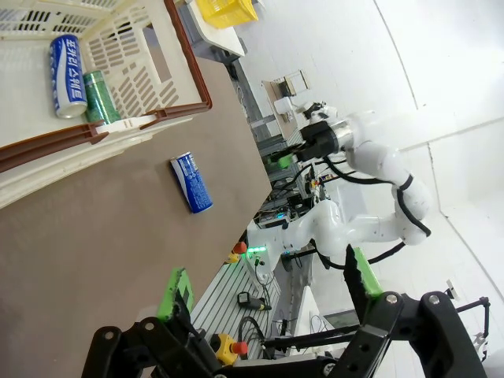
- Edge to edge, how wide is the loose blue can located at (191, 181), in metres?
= 0.053
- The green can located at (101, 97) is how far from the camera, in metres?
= 0.399
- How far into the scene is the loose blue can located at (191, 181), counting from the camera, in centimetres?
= 61.5
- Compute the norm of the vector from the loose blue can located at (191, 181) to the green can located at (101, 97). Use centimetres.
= 27.5
